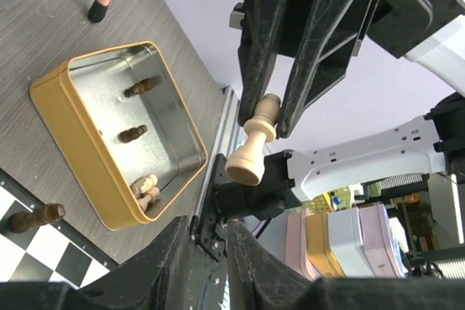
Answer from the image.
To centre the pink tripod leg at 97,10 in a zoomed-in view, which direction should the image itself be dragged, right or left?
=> Right
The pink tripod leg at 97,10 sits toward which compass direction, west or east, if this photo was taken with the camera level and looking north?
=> West
